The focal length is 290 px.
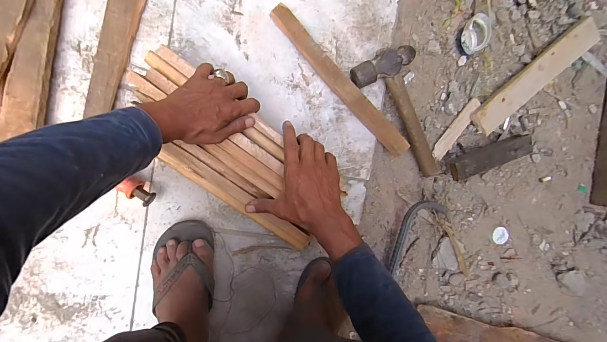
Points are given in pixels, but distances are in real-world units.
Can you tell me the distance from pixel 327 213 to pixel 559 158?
63.1 cm

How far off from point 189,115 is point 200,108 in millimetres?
18

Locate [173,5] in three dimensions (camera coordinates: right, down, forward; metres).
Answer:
(-0.215, -0.273, 0.483)

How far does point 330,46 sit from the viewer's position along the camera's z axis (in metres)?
0.526

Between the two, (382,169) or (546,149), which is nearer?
(382,169)

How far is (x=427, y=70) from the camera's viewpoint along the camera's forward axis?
58.5 centimetres

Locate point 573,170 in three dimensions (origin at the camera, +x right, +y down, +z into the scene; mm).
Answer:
(639, -1, 699)

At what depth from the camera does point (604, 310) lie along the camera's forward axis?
70.6 cm

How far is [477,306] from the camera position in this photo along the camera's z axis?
66.3 centimetres

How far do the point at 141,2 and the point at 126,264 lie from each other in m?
0.431

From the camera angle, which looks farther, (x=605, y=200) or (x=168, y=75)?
(x=605, y=200)

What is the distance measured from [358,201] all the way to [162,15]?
0.465 m

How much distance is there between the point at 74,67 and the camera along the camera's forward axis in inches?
18.38

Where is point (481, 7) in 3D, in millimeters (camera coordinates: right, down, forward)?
(370, -341, 615)

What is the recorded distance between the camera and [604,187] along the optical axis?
2.187 ft

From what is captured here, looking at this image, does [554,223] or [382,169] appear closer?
[382,169]

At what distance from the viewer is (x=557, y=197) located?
69.1 cm

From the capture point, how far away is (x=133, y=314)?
1.649 ft

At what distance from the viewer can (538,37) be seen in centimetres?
66.5

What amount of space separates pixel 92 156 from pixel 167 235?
262mm

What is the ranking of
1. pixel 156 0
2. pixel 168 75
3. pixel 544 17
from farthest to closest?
pixel 544 17
pixel 156 0
pixel 168 75

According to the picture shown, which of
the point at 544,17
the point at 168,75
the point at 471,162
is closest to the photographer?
the point at 168,75

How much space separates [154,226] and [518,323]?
0.818 meters
